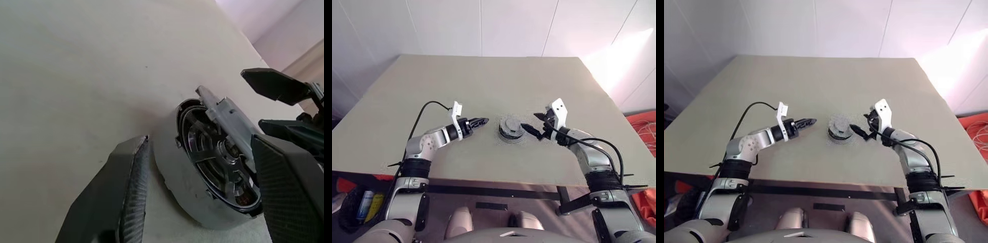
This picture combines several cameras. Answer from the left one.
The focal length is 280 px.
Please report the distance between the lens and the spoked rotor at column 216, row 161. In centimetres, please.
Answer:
17.9 centimetres
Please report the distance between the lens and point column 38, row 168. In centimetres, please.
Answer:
13.8 centimetres
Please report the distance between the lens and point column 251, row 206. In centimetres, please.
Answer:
17.0 centimetres
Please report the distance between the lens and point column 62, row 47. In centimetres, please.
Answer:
20.0 centimetres
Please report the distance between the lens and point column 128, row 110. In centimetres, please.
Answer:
20.9 centimetres
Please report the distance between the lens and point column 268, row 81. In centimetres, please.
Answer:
26.8 centimetres
